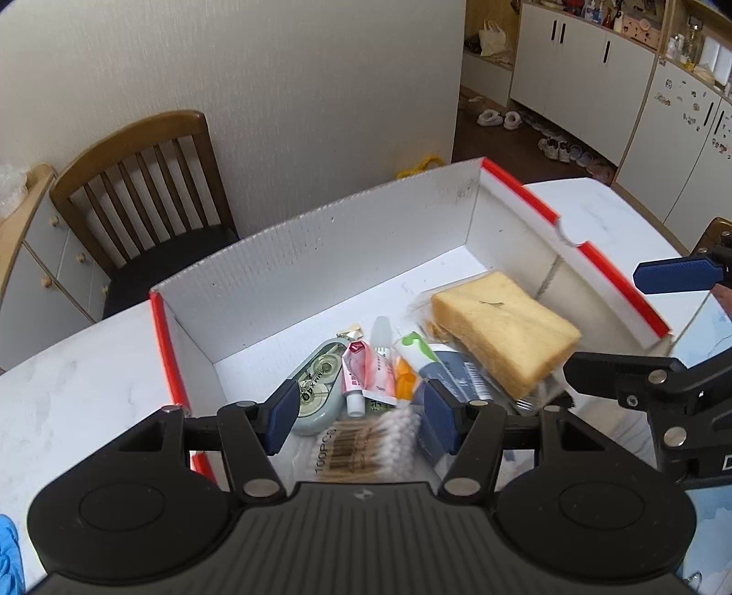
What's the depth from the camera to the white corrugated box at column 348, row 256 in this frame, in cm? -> 27 centimeters.
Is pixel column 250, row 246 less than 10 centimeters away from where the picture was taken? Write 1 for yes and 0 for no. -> 0
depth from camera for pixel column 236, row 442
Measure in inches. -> 3 inches.
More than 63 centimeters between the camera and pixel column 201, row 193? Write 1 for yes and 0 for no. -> 1
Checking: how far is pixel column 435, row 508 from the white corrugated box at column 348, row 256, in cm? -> 23 centimeters.
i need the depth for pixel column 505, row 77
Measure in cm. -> 198 centimeters.
